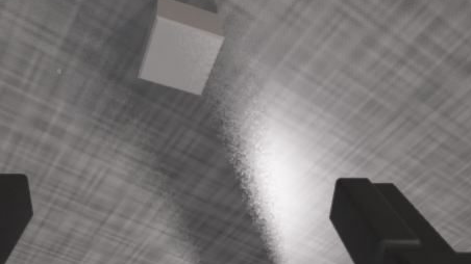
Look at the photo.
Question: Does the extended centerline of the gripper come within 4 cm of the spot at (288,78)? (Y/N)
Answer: N

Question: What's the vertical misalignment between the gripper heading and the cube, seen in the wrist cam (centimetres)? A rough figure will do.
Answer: Up by 2 cm

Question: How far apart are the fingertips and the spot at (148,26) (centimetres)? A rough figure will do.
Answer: 14 cm

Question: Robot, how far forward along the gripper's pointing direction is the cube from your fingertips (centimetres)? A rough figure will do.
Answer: 10 cm

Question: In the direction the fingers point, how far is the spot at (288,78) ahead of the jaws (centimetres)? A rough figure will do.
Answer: 14 cm

